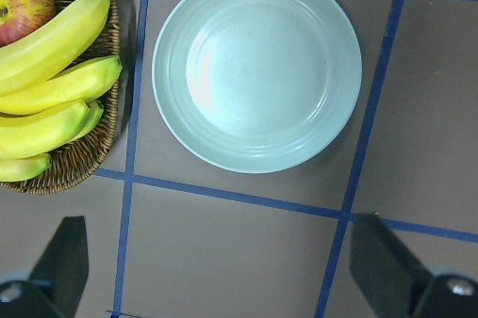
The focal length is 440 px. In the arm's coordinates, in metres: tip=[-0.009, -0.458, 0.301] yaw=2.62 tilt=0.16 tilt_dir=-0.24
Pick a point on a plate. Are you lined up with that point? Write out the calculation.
Plate: pixel (257, 59)
Spot straight below the gripper: (249, 83)
Offset right in the picture ≈ 0.008 m
Offset up in the picture ≈ 0.023 m
Picture right, in the arm's axes = (cos(yaw), sin(yaw)) = (cos(2.62), sin(2.62)) = (-0.867, 0.498)
Picture up, in the arm's axes = (-sin(yaw), cos(yaw)) = (-0.498, -0.867)
Move = offset right × picture right + offset up × picture up = 0.008 × (-0.867, 0.498) + 0.023 × (-0.498, -0.867) = (-0.018, -0.016) m
Goal = tip + move = (-0.009, -0.458) + (-0.018, -0.016) = (-0.027, -0.474) m
Distance to move = √((-0.018)² + (-0.016)²) = 0.024 m
Lined up (within 0.02 m)? 0.024 ≥ 0.02, so no
